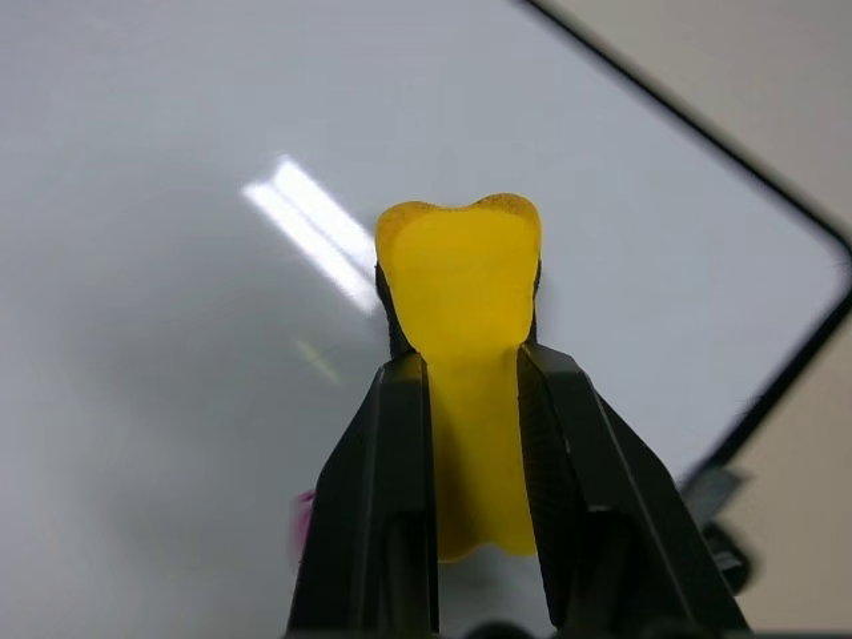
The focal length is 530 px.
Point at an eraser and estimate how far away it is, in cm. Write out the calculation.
Pixel: (459, 320)
Edge pixels: (457, 206), (474, 548)
Apparent size = sqrt((474 - 457)**2 + (548 - 206)**2) = 342 px
True size ~ 6.7 cm
Distance = focal length * true size / apparent size = 530 * 6.7 / 342 = 10.4 cm
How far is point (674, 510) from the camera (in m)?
0.062
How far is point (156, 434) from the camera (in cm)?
12.0
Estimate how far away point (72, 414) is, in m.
0.123
